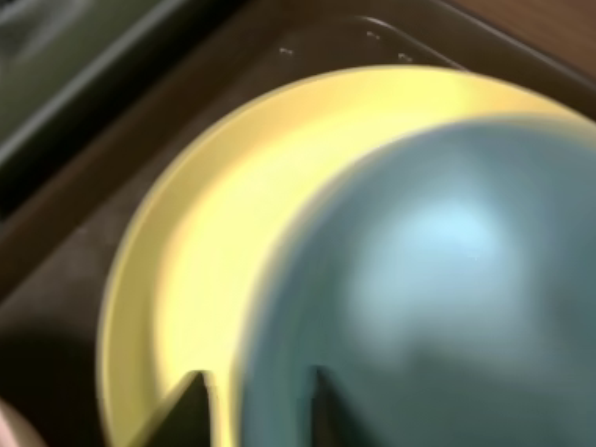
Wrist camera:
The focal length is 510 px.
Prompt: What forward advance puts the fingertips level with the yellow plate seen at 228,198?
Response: About 4 inches.

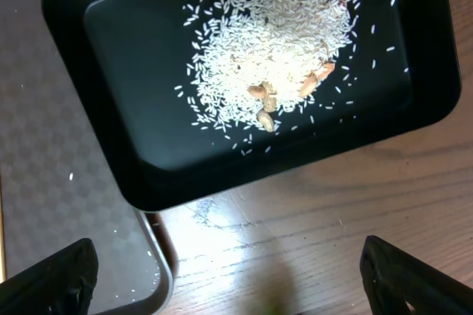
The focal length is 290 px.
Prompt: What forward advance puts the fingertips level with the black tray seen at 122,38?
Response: About 7 inches.

